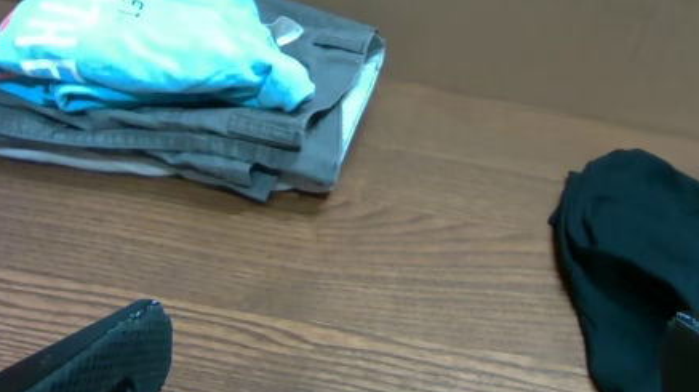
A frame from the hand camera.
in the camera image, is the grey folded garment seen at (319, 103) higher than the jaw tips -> yes
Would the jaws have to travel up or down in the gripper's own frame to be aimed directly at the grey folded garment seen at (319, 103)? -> down
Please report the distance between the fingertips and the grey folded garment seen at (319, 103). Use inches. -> 11.5 in
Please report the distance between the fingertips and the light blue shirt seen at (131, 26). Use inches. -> 13.2 in
